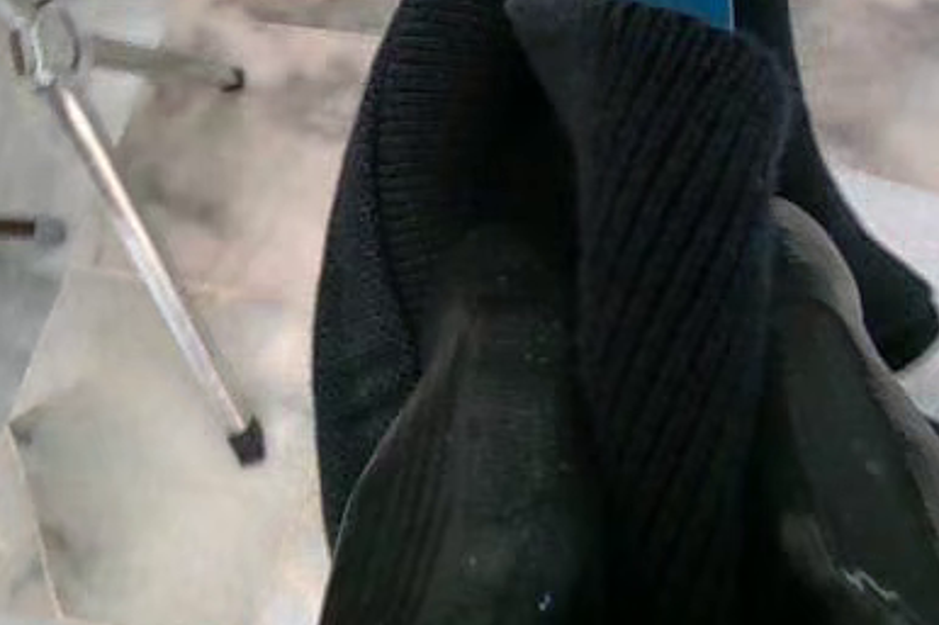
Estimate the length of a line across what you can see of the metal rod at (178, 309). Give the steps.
Real size ≈ 33.6 cm
Endpoints: (57, 84), (259, 459)
Size in the image = √((259 - 57)² + (459 - 84)²) = 426 px
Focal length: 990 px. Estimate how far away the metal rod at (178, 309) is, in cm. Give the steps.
Depth = focal length × real size / size in the image = 990 × 33.6 / 426 = 78.1 cm
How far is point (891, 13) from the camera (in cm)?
95.1
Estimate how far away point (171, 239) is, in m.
0.951
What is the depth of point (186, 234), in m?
0.951
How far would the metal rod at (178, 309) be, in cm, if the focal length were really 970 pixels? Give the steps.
Depth = focal length × real size / size in the image = 970 × 33.6 / 426 = 76.5 cm
